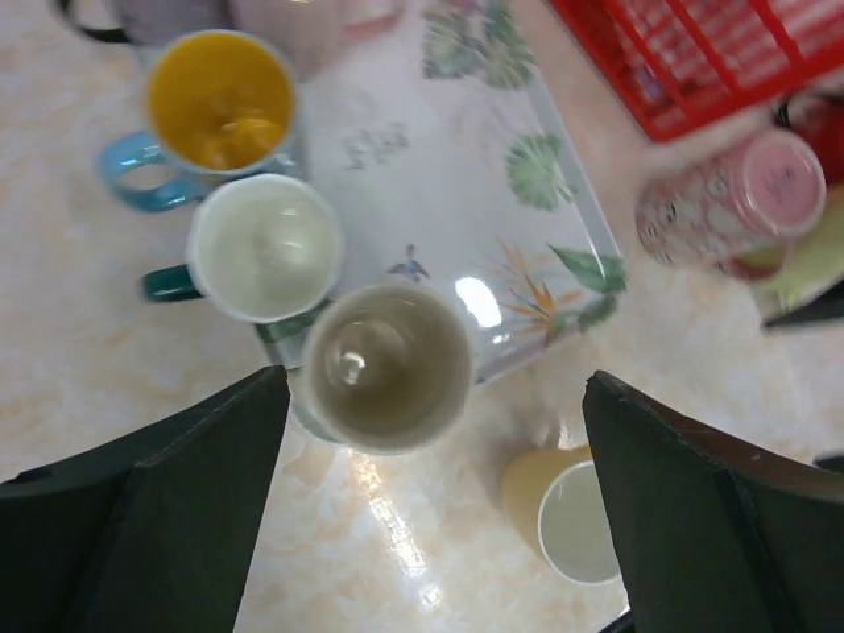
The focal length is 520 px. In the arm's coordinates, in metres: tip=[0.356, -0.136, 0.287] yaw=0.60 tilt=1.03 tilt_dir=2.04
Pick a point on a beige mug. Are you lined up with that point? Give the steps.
Beige mug: at (387, 364)
Where the gripper would land if lowered vertically: (360, 390)
Error right in the image ~ 0.019 m
Error up in the image ~ 0.020 m
Image right, in the arm's axes = (cos(yaw), sin(yaw)) = (cos(0.60), sin(0.60)) = (0.825, 0.565)
Image up, in the arm's axes = (-sin(yaw), cos(yaw)) = (-0.565, 0.825)
Move = error right * image right + error up * image up = 0.019 * (0.825, 0.565) + 0.020 * (-0.565, 0.825) = (0.004, 0.027) m
Goal = tip + move = (0.356, -0.136) + (0.004, 0.027) = (0.360, -0.109) m
Distance to move = sqrt(0.004**2 + 0.027**2) = 0.027 m
Lined up (within 0.02 m)? 0.027 >= 0.02, so no
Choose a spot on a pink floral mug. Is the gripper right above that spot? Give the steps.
Pink floral mug: at (732, 205)
Where the gripper would land if lowered vertically: (360, 390)
Error right in the image ~ 0.258 m
Error up in the image ~ 0.133 m
Image right, in the arm's axes = (cos(yaw), sin(yaw)) = (cos(0.60), sin(0.60)) = (0.825, 0.565)
Image up, in the arm's axes = (-sin(yaw), cos(yaw)) = (-0.565, 0.825)
Move = error right * image right + error up * image up = 0.258 * (0.825, 0.565) + 0.133 * (-0.565, 0.825) = (0.138, 0.255) m
Goal = tip + move = (0.356, -0.136) + (0.138, 0.255) = (0.494, 0.119) m
Distance to move = sqrt(0.138**2 + 0.255**2) = 0.290 m
Lined up (within 0.02 m)? 0.290 >= 0.02, so no
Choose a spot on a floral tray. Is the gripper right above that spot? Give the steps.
Floral tray: at (463, 172)
Where the gripper would land if lowered vertically: (360, 390)
Error right in the image ~ 0.082 m
Error up in the image ~ 0.184 m
Image right, in the arm's axes = (cos(yaw), sin(yaw)) = (cos(0.60), sin(0.60)) = (0.825, 0.565)
Image up, in the arm's axes = (-sin(yaw), cos(yaw)) = (-0.565, 0.825)
Move = error right * image right + error up * image up = 0.082 * (0.825, 0.565) + 0.184 * (-0.565, 0.825) = (-0.036, 0.198) m
Goal = tip + move = (0.356, -0.136) + (-0.036, 0.198) = (0.320, 0.062) m
Distance to move = sqrt((-0.036)**2 + 0.198**2) = 0.201 m
Lined up (within 0.02 m)? 0.201 >= 0.02, so no
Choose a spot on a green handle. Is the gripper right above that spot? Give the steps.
Green handle: at (170, 284)
Where the gripper would land if lowered vertically: (360, 390)
Error right in the image ~ -0.117 m
Error up in the image ~ 0.058 m
Image right, in the arm's axes = (cos(yaw), sin(yaw)) = (cos(0.60), sin(0.60)) = (0.825, 0.565)
Image up, in the arm's axes = (-sin(yaw), cos(yaw)) = (-0.565, 0.825)
Move = error right * image right + error up * image up = -0.117 * (0.825, 0.565) + 0.058 * (-0.565, 0.825) = (-0.129, -0.018) m
Goal = tip + move = (0.356, -0.136) + (-0.129, -0.018) = (0.227, -0.154) m
Distance to move = sqrt((-0.129)**2 + (-0.018)**2) = 0.130 m
Lined up (within 0.02 m)? 0.130 >= 0.02, so no
